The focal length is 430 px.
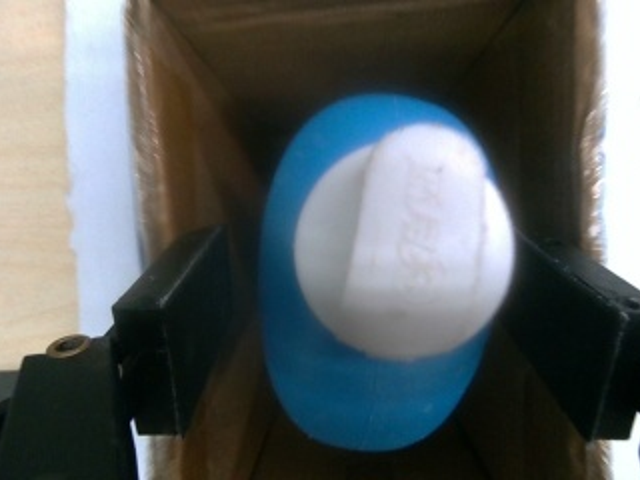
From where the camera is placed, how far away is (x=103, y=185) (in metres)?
0.25

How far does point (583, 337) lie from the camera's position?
0.07 metres

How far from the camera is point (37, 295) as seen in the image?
26.2 centimetres

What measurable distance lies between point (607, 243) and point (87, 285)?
303 millimetres

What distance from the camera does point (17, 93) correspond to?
0.857 ft

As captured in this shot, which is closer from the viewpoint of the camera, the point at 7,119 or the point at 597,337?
the point at 597,337

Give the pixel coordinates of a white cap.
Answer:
(399,263)

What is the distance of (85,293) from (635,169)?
1.074 feet

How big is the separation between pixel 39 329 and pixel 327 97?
0.754ft

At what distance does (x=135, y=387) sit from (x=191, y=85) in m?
0.07

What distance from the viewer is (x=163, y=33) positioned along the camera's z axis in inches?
3.70

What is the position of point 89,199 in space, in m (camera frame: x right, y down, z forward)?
(-0.135, -0.024, 0.252)

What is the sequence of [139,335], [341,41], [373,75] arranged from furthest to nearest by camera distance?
[373,75] > [341,41] > [139,335]

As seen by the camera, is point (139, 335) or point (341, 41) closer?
point (139, 335)

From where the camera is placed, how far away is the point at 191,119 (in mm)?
109

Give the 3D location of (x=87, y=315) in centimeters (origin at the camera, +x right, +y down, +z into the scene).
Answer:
(-13.8, 4.5, 25.6)

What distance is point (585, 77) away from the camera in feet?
0.29

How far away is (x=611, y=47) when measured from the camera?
246 mm
